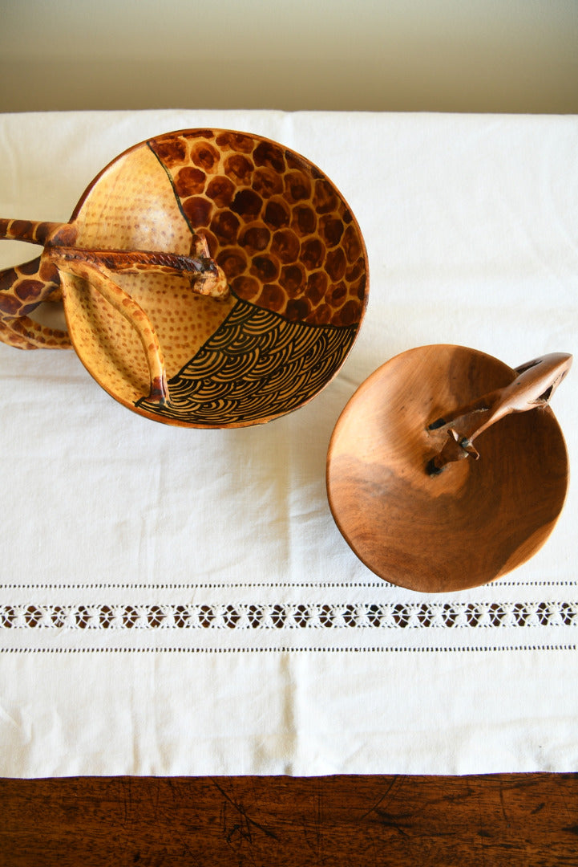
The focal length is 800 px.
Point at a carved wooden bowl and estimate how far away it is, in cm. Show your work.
Position in the image: (431, 474)
Edges: (367, 565), (559, 354)
Apparent span = √((559 - 367)² + (565 - 354)²) = 285 px
True span ≈ 16.0 cm
Depth = focal length · true span / apparent span = 800 · 16.0 / 285 = 44.9 cm
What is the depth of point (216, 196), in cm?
46.8
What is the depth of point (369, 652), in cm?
45.9
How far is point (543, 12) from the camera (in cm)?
59.8
